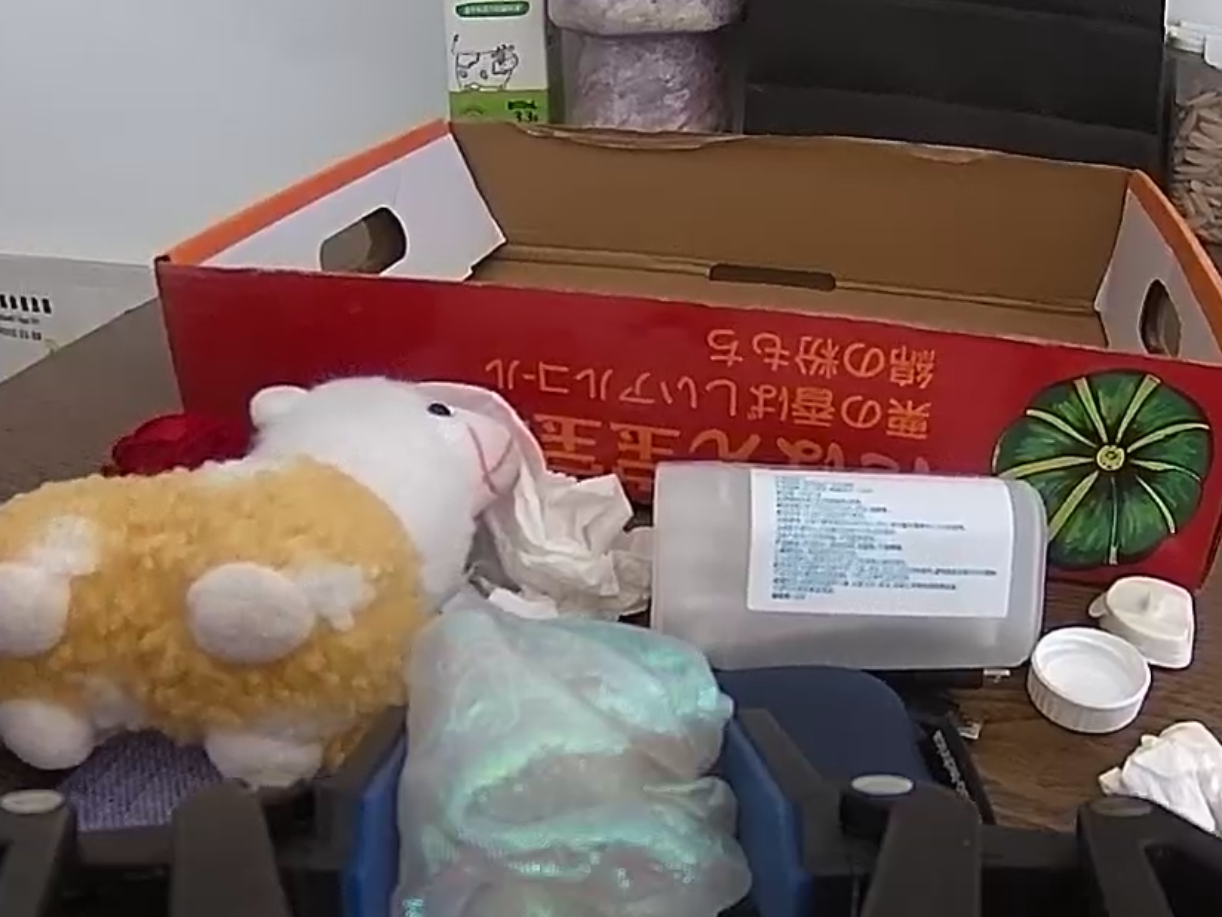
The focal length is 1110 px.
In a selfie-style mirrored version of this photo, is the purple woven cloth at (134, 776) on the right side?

Yes.

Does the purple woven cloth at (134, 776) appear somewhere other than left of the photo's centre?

No.

